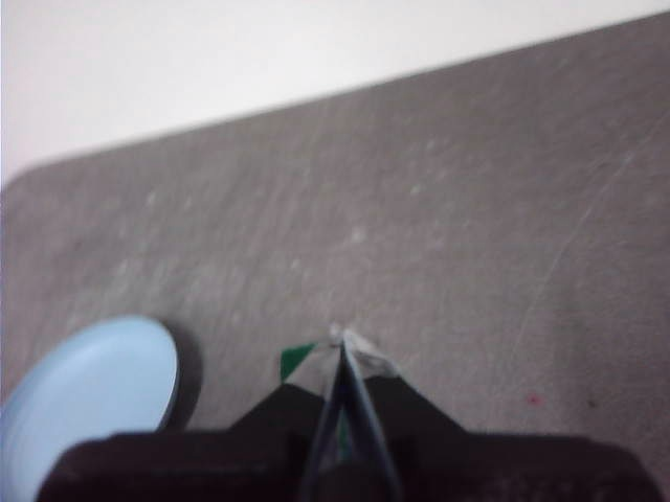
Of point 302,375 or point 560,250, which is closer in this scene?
point 302,375

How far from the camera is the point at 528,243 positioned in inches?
17.03

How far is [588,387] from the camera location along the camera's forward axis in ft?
1.090

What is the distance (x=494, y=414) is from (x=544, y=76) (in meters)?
0.451

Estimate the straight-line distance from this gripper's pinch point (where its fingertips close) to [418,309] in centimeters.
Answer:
29.8

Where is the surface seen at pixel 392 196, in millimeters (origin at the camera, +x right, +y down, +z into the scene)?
(56, -61, 539)

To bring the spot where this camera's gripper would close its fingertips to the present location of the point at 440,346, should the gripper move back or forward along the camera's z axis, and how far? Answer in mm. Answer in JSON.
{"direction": "forward", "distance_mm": 256}

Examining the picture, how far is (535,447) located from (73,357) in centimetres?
53.3

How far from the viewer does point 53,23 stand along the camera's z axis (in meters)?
0.732

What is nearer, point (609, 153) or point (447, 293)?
point (447, 293)

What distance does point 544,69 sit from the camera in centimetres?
61.0

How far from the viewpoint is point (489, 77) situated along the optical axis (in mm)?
641

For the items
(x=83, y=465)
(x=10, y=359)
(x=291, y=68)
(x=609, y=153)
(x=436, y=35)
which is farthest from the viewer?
(x=291, y=68)

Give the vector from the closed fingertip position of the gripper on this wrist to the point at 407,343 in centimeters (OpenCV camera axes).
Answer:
(5.5, 5.4, 26.8)

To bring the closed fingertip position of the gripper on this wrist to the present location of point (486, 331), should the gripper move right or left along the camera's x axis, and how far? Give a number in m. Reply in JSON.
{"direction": "right", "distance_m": 0.117}

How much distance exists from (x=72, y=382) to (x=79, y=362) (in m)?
0.020

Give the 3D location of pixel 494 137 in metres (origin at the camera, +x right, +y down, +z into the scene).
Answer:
(0.176, -0.130, 0.550)

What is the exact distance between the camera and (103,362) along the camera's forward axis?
48.6 cm

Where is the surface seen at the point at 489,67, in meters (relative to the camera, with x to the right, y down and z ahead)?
(0.203, -0.254, 0.659)

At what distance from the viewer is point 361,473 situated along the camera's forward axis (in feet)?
0.305

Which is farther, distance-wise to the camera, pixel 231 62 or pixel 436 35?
pixel 231 62

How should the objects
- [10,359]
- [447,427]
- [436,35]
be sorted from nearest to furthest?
[447,427] → [10,359] → [436,35]

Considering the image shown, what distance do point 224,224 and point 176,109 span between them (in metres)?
0.330

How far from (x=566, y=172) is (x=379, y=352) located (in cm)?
26.5

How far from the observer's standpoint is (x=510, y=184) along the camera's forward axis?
1.609 ft

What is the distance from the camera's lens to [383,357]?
40.0 centimetres

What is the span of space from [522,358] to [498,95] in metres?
0.375
